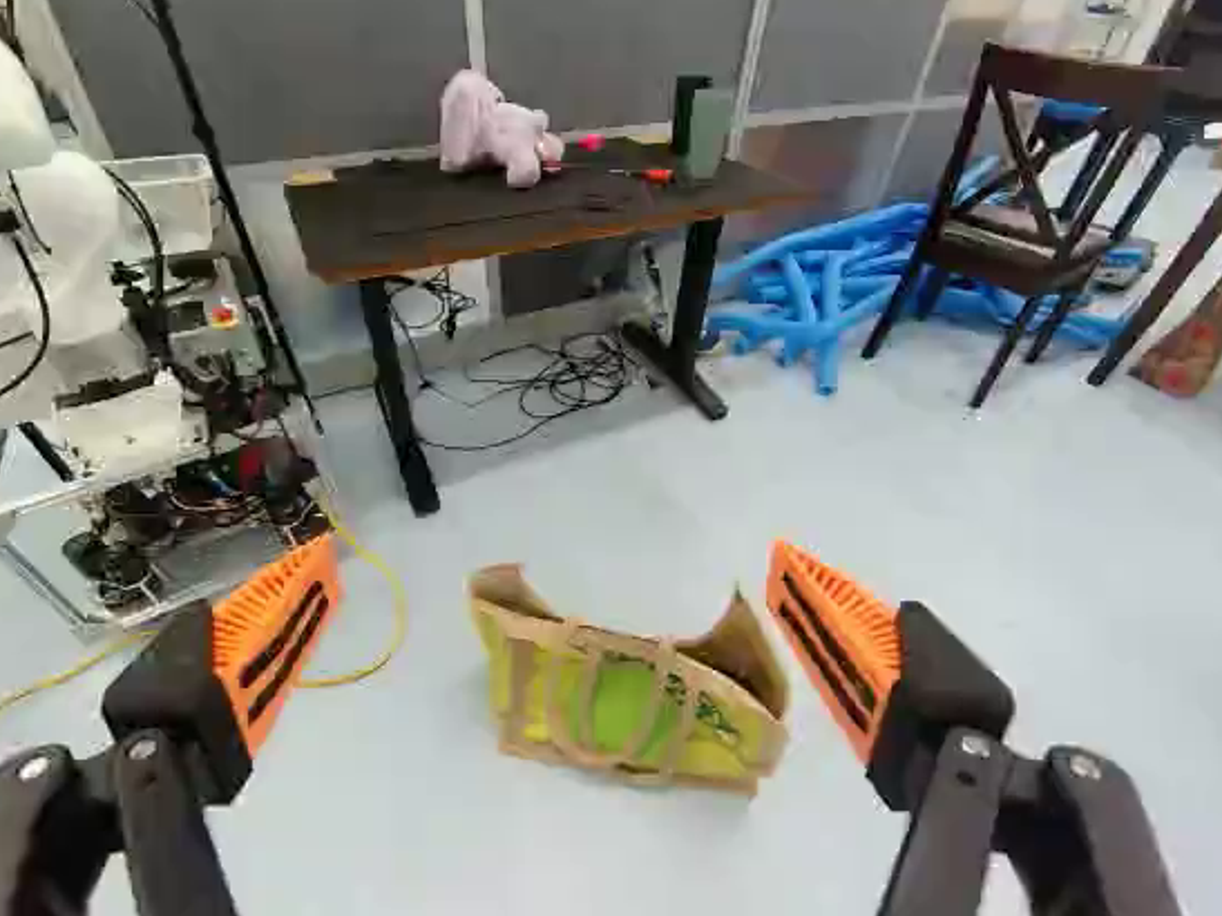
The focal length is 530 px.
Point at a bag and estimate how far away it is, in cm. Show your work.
Location: (590, 707)
Endpoints: (488, 664), (790, 697)
Span in the image = sqrt((790 - 488)^2 + (697 - 664)^2) = 304 px
True span: about 44.0 cm
Distance from the camera = focal length * true span / span in the image = 530 * 44.0 / 304 = 76.7 cm
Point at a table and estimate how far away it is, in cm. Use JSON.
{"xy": [378, 224], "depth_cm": 93.7}
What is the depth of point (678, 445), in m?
1.510
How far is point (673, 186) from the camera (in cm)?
114.5
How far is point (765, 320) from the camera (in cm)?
182.7
